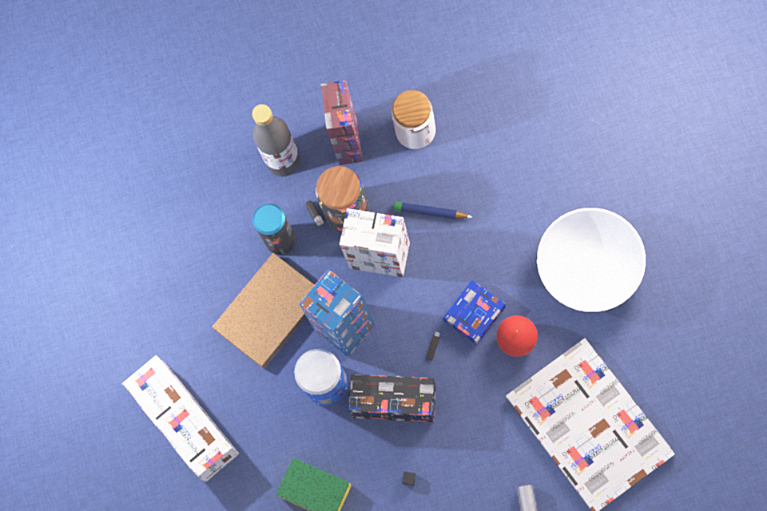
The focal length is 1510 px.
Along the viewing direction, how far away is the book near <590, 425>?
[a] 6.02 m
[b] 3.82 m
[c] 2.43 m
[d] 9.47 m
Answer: c
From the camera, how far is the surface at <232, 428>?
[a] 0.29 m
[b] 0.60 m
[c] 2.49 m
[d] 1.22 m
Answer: c
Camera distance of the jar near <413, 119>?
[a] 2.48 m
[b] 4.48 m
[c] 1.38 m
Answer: a
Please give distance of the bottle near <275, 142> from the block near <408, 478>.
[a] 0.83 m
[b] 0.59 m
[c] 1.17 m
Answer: b
